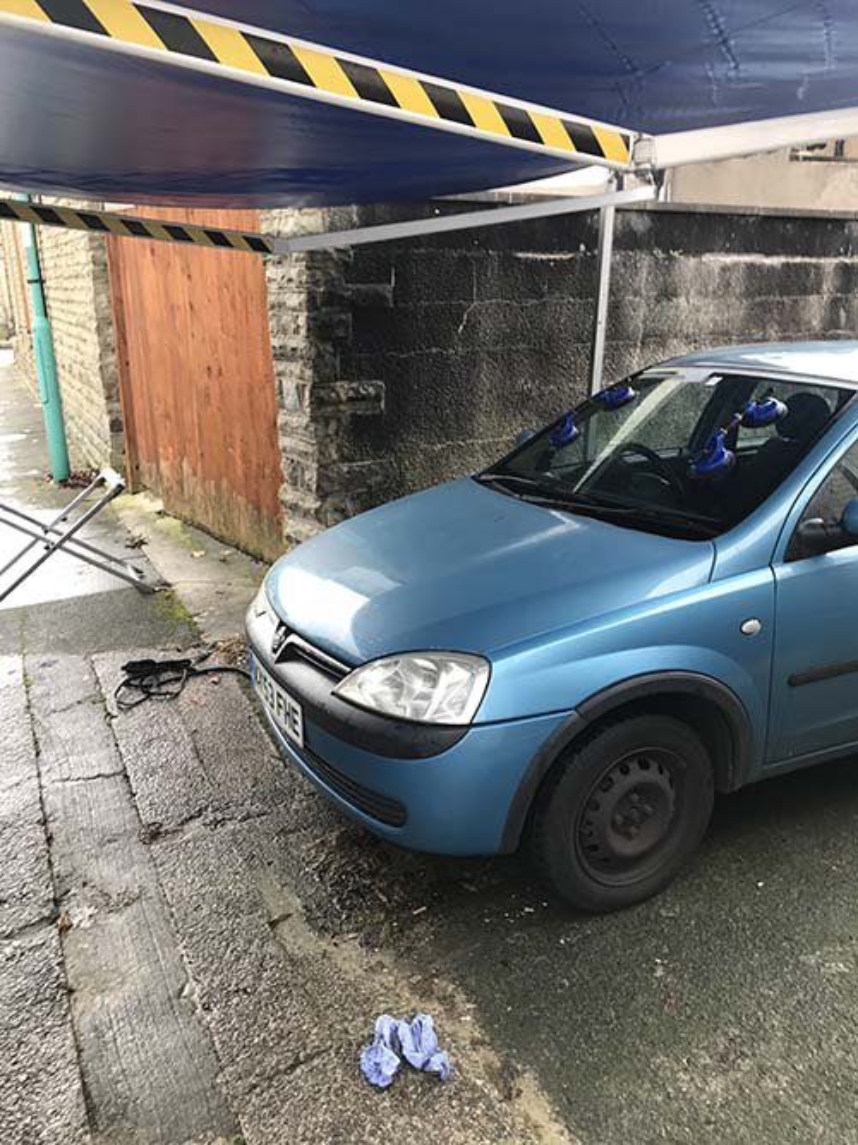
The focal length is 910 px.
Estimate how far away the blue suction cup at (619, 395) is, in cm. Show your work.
Opposite edges: (598, 405), (635, 387)
Actual span ≈ 17.4 cm
Span in pixels = √((635 - 598)² + (405 - 387)²) = 41 px
Distance = focal length · actual span / span in pixels = 910 · 17.4 / 41 = 386.2 cm
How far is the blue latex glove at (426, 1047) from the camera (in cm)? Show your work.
Opposite edges: (416, 1014), (444, 1080)
Actual span ≈ 18.4 cm
Span in pixels = √((444 - 416)² + (1080 - 1014)²) = 72 px
Distance = focal length · actual span / span in pixels = 910 · 18.4 / 72 = 232.6 cm
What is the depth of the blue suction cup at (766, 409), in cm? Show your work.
Opposite edges: (740, 421), (787, 408)
Actual span ≈ 17.2 cm
Span in pixels = √((787 - 740)² + (421 - 408)²) = 49 px
Distance = focal length · actual span / span in pixels = 910 · 17.2 / 49 = 319.4 cm
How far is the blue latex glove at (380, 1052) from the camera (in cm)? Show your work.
Opposite edges: (396, 1021), (367, 1082)
Actual span ≈ 17.1 cm
Span in pixels = √((396 - 367)² + (1082 - 1021)²) = 68 px
Distance = focal length · actual span / span in pixels = 910 · 17.1 / 68 = 228.8 cm
